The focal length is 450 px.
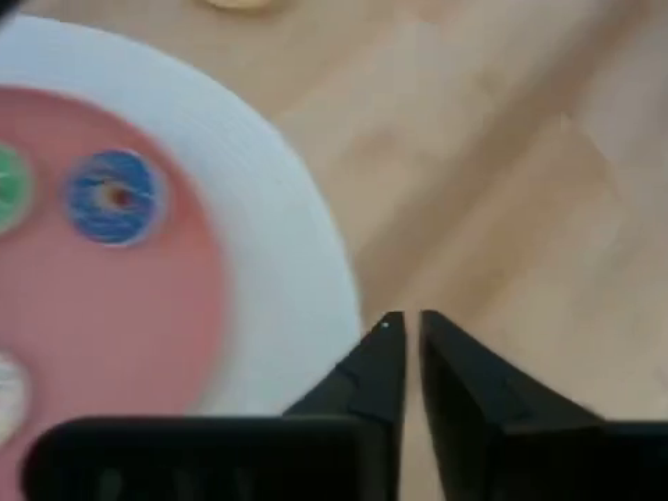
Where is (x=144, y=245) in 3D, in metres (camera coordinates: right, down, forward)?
(-0.095, -0.002, 0.236)

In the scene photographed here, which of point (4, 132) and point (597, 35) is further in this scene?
point (597, 35)

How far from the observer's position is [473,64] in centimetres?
30.4

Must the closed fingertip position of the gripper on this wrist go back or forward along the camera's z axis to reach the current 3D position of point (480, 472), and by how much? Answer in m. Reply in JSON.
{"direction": "back", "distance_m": 0.045}

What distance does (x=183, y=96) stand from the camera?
0.267m

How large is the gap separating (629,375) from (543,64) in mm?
223

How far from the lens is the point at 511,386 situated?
0.066 meters

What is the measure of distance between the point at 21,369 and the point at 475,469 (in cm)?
22.9

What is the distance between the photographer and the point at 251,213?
10.21 inches

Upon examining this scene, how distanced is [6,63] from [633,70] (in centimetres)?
41.1

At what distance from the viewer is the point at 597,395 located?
0.887 feet

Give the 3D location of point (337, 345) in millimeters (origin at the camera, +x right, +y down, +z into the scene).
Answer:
(2, 53, 253)

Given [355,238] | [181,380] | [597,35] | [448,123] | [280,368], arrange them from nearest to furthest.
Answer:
[181,380], [280,368], [355,238], [448,123], [597,35]

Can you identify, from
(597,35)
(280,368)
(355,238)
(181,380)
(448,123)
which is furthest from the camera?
(597,35)

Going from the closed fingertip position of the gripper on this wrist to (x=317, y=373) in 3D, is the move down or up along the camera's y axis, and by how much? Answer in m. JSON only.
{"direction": "down", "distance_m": 0.047}

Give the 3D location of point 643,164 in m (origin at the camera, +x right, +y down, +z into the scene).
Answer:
(0.226, -0.063, 0.309)

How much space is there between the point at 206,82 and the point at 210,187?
6.4 centimetres

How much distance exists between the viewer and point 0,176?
226 millimetres

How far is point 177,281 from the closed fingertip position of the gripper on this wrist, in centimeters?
16.1

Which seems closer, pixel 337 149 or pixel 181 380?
pixel 181 380

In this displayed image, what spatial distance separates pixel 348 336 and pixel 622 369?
0.602 feet

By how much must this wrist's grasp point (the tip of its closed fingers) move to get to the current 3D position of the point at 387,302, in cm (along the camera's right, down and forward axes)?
(1.2, 1.0, 15.5)

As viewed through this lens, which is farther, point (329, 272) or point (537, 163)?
point (537, 163)

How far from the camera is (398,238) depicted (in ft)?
0.892

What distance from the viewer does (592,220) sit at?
29.4cm

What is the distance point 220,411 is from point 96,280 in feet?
0.297

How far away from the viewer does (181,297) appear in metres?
0.234
